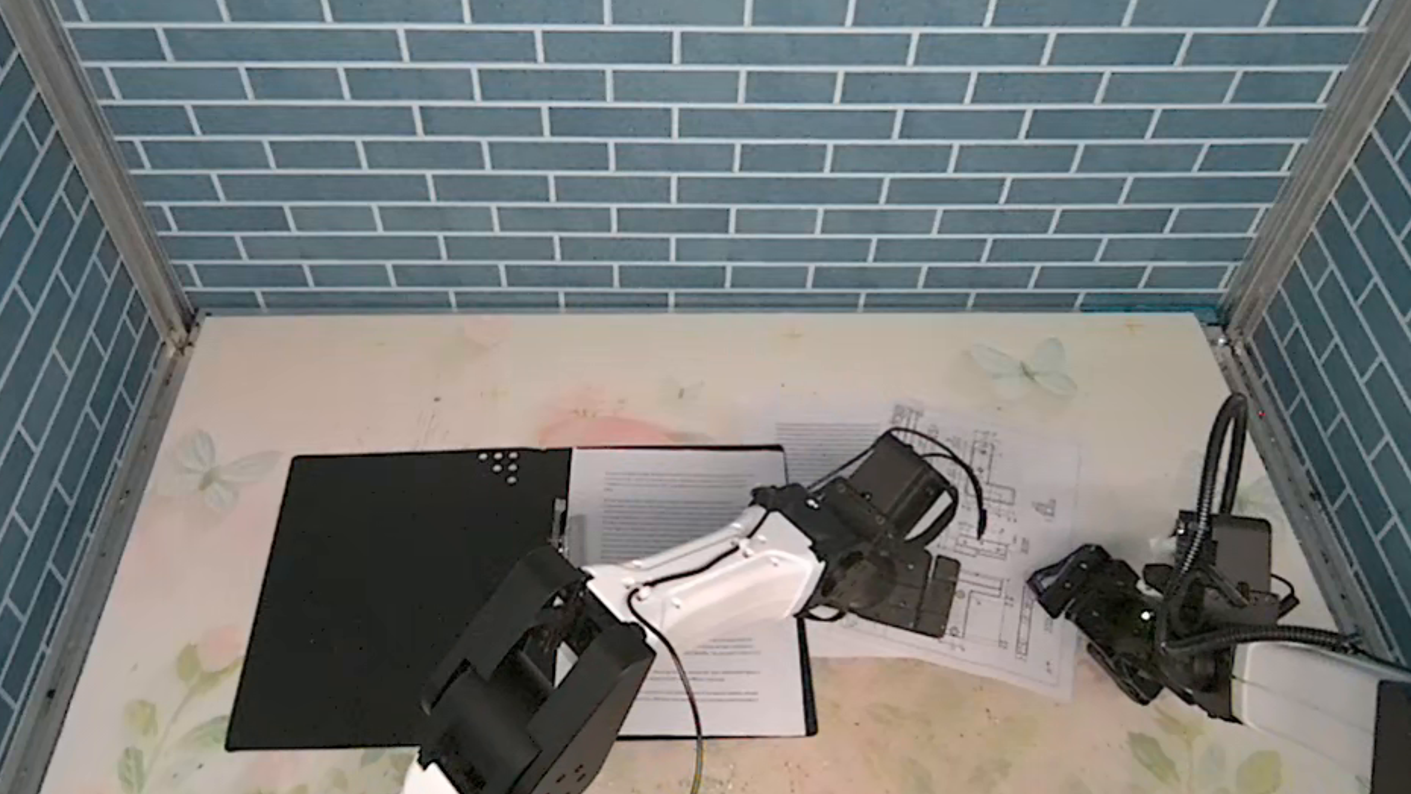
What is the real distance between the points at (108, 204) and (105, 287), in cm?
8.5
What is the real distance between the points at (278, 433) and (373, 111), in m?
0.336
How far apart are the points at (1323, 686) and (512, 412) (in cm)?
77.5
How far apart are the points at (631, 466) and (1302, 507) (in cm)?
68.7
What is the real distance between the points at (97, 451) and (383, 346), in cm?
30.2
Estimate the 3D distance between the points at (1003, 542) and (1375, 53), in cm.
55.4
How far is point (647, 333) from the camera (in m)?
1.235
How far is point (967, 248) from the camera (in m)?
1.215
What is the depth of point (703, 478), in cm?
110.2
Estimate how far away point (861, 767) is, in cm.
91.2
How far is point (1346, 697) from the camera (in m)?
0.576
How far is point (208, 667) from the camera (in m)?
0.969
